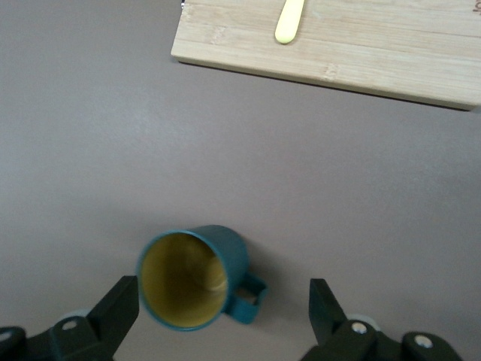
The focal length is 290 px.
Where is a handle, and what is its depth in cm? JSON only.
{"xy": [288, 24], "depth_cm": 30.6}
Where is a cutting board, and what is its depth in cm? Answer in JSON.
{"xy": [413, 50], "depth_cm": 28.5}
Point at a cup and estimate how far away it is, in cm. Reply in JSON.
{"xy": [192, 274], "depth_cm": 32.3}
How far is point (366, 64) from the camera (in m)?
0.29
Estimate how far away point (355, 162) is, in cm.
30.5
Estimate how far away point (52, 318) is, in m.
0.37
